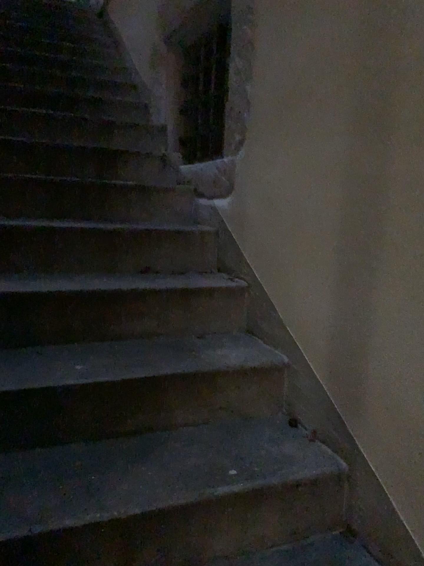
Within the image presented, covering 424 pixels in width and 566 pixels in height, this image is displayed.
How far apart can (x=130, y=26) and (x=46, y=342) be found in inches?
109

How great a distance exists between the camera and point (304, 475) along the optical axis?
3.90 feet

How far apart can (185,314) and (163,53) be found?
2.00 metres

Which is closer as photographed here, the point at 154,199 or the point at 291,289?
the point at 291,289

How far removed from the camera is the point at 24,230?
175cm

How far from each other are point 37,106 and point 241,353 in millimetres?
2030

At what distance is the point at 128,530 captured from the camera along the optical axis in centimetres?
101

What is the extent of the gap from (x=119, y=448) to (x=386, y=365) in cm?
71

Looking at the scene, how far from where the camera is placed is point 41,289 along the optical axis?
1499 millimetres

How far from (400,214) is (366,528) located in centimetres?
78

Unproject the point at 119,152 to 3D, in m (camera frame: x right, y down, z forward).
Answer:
(-0.48, -0.65, 2.47)

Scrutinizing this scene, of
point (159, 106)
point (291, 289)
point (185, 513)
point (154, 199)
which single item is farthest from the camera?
point (159, 106)

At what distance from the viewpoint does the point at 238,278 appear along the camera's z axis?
6.03 ft

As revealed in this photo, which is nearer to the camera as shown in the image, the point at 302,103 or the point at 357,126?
the point at 357,126

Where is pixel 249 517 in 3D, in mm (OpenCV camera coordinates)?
(93, 580, 1138)

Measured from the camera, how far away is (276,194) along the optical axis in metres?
1.55

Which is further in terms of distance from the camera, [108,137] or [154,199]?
[108,137]

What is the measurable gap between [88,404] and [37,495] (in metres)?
0.27

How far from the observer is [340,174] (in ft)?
4.06

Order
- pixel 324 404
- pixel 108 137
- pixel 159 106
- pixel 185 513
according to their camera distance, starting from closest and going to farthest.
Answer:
pixel 185 513 < pixel 324 404 < pixel 108 137 < pixel 159 106

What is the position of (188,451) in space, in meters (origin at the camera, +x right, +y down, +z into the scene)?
(-0.06, 0.46, 1.25)

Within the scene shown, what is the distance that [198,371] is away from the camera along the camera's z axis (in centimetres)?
139

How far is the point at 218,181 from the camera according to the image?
206cm
